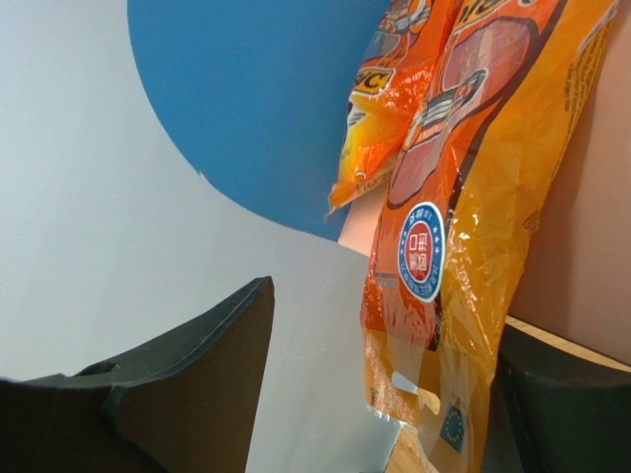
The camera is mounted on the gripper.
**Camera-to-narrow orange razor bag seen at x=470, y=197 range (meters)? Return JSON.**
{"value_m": 0.089}

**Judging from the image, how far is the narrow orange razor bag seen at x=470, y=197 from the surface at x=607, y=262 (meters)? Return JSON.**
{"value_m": 0.036}

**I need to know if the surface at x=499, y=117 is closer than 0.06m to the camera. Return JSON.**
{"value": false}

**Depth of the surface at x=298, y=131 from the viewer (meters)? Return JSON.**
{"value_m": 0.217}

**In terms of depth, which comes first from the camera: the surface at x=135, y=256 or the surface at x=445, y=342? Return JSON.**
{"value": "surface at x=445, y=342"}

